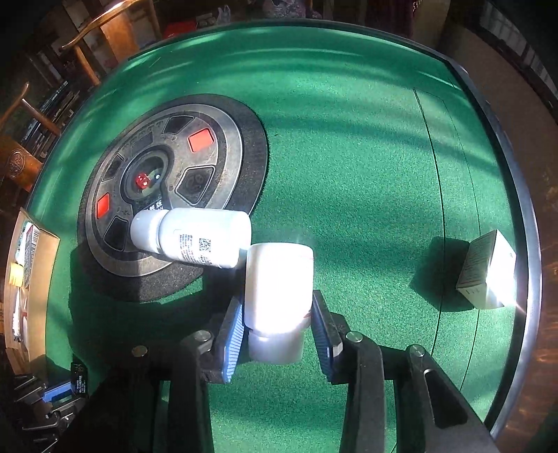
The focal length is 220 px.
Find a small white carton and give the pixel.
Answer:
(488, 272)

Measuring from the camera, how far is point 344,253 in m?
0.133

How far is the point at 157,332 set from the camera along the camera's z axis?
0.427ft

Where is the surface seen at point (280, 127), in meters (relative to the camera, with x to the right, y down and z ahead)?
(0.004, -0.098, 0.169)

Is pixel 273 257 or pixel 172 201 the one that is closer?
pixel 273 257

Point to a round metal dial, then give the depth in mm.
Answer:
[167,181], 163 mm

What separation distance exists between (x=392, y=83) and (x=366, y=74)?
3.5cm

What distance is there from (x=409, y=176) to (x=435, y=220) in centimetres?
4.1

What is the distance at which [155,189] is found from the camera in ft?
0.533

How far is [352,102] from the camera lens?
17.3 centimetres

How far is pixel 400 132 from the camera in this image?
0.158 meters

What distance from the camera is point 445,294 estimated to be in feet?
0.380

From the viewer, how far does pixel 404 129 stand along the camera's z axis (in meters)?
0.159

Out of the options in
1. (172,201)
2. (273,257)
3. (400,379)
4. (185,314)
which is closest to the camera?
(400,379)

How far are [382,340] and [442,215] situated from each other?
0.107 m

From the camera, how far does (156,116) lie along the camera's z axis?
19.7 centimetres

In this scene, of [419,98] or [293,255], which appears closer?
[293,255]

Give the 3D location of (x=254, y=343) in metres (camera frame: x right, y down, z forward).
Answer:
(-0.010, 0.051, 0.096)

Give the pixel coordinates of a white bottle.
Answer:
[278,286]

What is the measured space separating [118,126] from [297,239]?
0.964 ft
